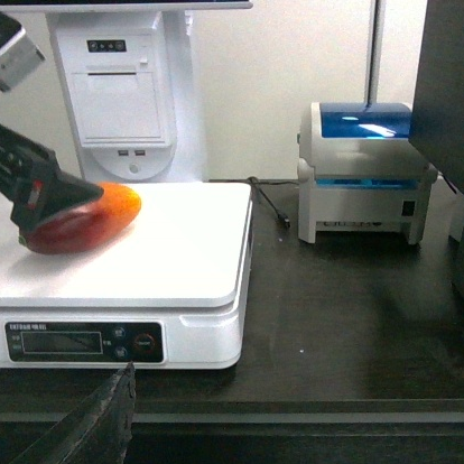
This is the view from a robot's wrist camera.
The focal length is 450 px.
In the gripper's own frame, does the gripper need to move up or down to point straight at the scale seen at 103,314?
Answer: down
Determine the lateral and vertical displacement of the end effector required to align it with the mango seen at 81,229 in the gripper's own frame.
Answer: 18.6 cm left, 9.6 cm down
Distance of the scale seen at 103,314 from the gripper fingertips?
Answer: 30.7 cm
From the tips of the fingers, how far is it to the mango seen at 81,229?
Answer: 36.1 cm
